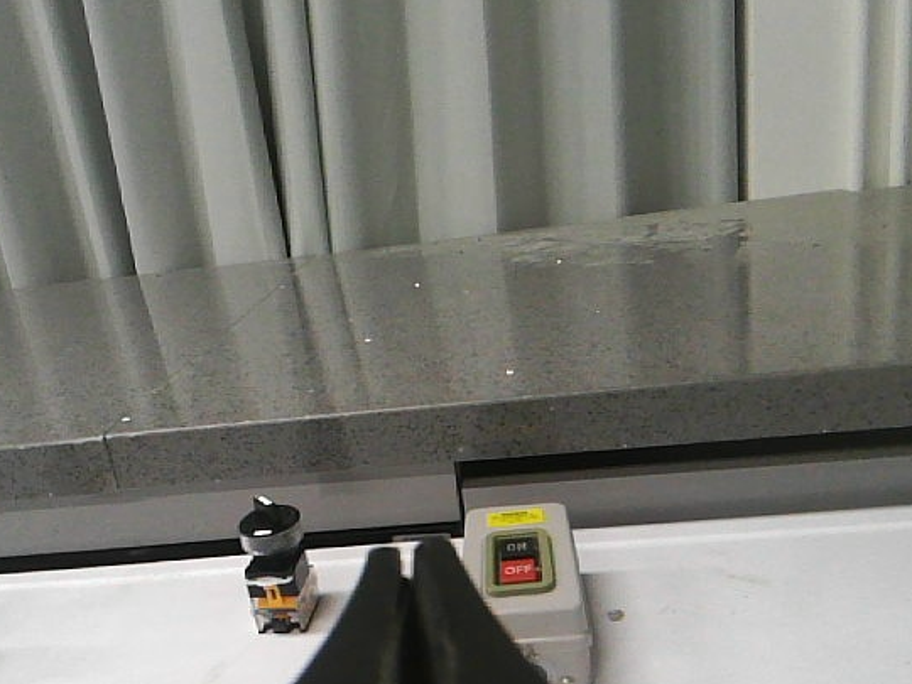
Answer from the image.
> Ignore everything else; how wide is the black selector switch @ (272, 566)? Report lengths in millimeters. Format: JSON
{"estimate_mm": 35}
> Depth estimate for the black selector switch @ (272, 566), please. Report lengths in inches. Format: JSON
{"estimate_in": 17.9}
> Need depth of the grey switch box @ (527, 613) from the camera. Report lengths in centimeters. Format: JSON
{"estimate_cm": 37.6}
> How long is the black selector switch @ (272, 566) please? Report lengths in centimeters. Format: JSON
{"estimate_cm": 7.4}
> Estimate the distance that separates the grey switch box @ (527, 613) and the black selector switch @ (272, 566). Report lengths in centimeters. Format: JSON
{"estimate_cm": 15.0}
